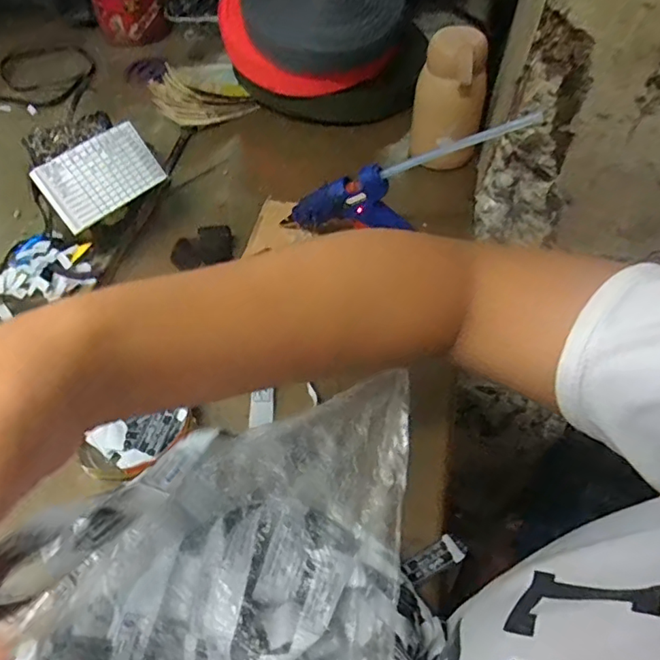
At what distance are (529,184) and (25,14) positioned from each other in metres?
0.839

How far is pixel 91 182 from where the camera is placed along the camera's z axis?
1.593 feet

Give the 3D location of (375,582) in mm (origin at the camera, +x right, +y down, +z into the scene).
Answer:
(25, 143, 301)

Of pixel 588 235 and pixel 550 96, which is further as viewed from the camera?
pixel 588 235

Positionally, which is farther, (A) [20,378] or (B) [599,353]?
(B) [599,353]

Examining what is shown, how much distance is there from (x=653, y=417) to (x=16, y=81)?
90.1 cm

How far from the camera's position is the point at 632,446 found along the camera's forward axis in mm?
232

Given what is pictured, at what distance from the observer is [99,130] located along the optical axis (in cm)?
50.3

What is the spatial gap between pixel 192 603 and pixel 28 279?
0.361 metres

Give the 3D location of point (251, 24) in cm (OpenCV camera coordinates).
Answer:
(-9.5, -36.6, 65.5)

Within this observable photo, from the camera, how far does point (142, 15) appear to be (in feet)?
2.666

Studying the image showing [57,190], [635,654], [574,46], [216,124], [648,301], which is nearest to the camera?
[635,654]

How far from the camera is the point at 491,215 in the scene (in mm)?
599

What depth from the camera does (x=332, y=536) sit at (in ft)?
1.001

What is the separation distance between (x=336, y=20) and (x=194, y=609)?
0.607m

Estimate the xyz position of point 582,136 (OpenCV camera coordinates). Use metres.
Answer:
(0.199, -0.152, 0.437)

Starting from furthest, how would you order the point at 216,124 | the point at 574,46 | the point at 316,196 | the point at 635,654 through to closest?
the point at 216,124 → the point at 316,196 → the point at 574,46 → the point at 635,654

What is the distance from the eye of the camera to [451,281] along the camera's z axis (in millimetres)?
278

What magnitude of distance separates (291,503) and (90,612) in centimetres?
12.8

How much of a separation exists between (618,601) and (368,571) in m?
0.136

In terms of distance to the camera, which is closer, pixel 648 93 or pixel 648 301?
pixel 648 301

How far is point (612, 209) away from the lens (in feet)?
1.559

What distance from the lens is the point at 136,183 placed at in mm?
512
